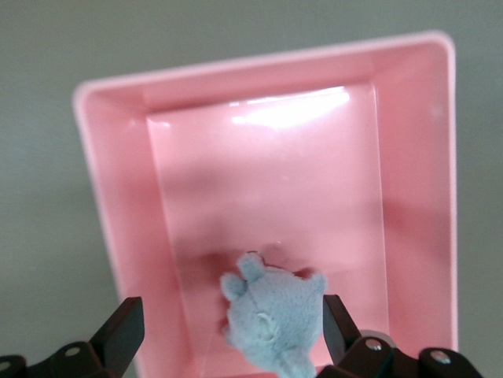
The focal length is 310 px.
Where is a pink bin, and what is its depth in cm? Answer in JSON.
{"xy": [310, 157], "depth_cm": 29.6}
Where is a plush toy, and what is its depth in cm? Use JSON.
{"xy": [275, 314], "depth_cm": 25.9}
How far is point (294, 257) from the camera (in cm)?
31.7
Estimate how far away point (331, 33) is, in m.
0.28
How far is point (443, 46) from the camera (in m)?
0.18
